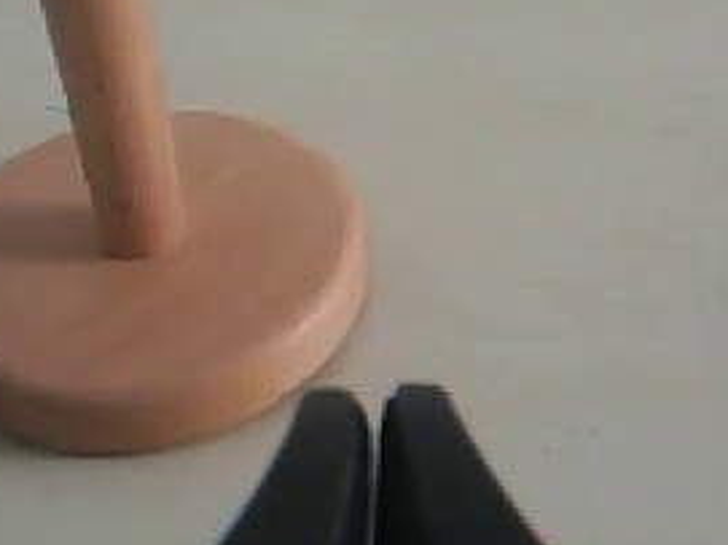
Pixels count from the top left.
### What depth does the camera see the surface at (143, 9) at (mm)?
About 340 mm from the camera.

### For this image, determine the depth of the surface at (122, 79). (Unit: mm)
About 346 mm from the camera.

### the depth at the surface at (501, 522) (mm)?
95 mm from the camera.

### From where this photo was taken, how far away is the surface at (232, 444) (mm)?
Depth: 355 mm.

